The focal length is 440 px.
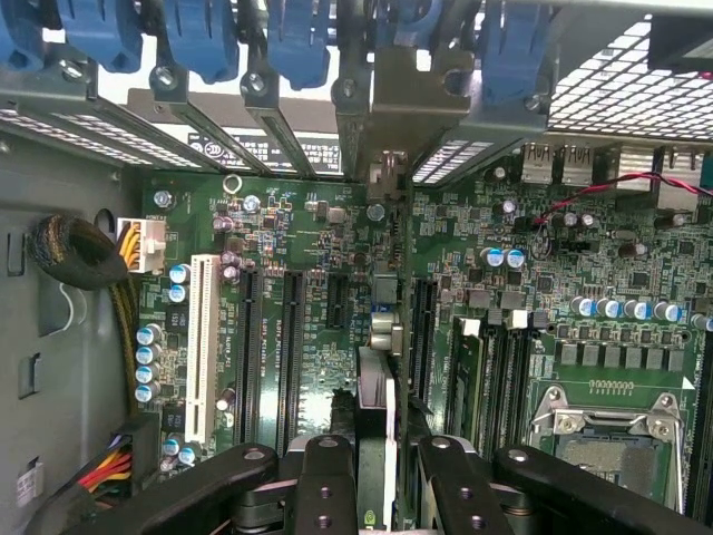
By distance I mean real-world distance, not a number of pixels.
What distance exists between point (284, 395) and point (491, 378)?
0.10m

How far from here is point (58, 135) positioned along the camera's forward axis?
13.6 centimetres

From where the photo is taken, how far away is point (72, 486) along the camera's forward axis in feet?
0.54

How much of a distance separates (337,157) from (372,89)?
10.6 centimetres

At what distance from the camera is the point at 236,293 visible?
0.21 metres

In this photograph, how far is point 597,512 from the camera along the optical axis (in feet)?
0.27

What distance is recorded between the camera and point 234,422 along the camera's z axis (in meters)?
0.21

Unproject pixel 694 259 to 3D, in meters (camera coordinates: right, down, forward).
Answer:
(0.164, -0.007, 0.209)

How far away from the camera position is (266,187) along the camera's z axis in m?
0.21

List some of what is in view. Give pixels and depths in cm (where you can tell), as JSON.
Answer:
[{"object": "blue latches", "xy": [295, 40], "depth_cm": 8.4}, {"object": "motherboard", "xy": [312, 241], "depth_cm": 20.8}, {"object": "CPU socket", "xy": [606, 429], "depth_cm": 21.4}, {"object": "gpu", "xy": [377, 429]}]

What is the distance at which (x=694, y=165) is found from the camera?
177 mm

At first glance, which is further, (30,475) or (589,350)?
(589,350)

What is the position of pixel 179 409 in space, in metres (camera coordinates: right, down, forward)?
(-0.084, 0.066, 0.209)

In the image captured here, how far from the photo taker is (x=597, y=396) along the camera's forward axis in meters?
0.21

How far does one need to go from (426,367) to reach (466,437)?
39 millimetres

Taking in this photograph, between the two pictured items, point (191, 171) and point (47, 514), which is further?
point (191, 171)

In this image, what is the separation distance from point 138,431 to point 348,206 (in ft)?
0.46

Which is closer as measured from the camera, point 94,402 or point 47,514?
point 47,514
